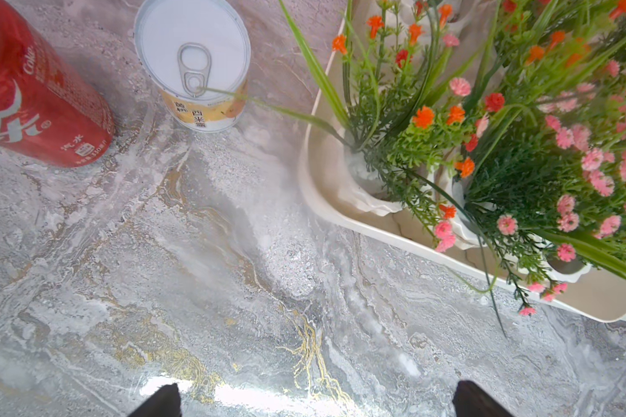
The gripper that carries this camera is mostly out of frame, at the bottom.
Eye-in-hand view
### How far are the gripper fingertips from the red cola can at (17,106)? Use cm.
19.1 cm.

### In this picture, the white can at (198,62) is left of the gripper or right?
Left.

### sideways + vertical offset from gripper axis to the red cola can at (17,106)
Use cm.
15.0 cm to the left, 7.8 cm up.

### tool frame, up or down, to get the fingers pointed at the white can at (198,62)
Up.

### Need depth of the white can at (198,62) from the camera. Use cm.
19.7 cm.

